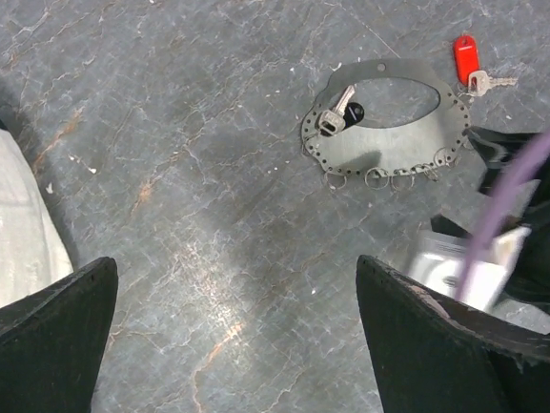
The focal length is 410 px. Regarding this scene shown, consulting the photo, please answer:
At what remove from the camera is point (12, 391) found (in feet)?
0.25

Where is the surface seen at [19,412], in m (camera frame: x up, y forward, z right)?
(-0.042, 0.078, -0.052)

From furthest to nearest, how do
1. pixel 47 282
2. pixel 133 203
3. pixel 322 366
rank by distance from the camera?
pixel 322 366 > pixel 133 203 > pixel 47 282

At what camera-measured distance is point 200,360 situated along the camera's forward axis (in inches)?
16.55

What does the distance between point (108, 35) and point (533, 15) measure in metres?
0.43

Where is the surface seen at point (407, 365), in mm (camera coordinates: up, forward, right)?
(-40, 106, 33)

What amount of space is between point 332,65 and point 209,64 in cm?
12.3

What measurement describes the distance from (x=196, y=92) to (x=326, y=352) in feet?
0.98

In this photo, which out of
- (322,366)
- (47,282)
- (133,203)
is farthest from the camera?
(322,366)

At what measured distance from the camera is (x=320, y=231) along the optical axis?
1.403 feet

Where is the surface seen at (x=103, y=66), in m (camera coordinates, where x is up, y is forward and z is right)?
(0.140, 0.397, -0.171)

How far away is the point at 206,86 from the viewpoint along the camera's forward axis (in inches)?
16.09

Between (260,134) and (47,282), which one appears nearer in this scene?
(47,282)

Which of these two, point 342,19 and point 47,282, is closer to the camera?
point 47,282

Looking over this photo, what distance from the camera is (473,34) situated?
43.5 cm

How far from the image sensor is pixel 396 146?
43.2cm

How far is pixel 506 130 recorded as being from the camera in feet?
1.45

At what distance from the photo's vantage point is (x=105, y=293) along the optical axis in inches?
5.14

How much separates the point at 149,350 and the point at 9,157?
0.23 metres

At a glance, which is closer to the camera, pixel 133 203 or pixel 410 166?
pixel 133 203

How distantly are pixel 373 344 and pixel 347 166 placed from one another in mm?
309

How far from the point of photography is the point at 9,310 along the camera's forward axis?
0.09 m

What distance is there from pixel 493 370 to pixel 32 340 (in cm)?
9.0
